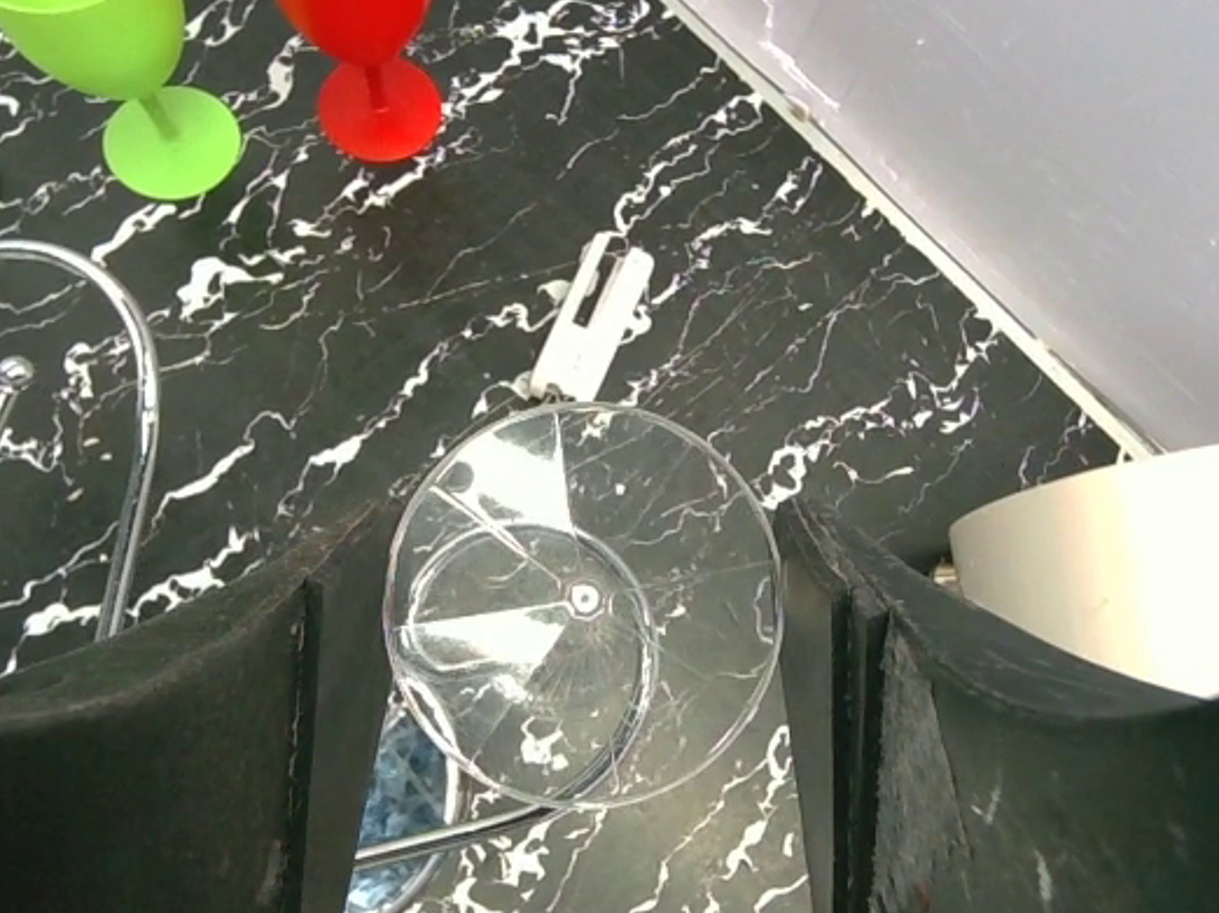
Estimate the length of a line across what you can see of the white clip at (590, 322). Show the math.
Real size ≈ 3.7 cm
Edges: (561, 310), (621, 335)
Apparent size = √((621 − 561)² + (335 − 310)²) = 65 px
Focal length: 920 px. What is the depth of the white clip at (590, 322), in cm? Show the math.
Distance from the camera = focal length × real size / apparent size = 920 × 3.7 / 65 = 52.4 cm
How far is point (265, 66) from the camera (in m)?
0.557
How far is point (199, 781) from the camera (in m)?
0.066
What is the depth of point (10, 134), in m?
0.520
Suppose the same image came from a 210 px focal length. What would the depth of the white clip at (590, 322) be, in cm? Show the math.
Distance from the camera = focal length × real size / apparent size = 210 × 3.7 / 65 = 12.0 cm
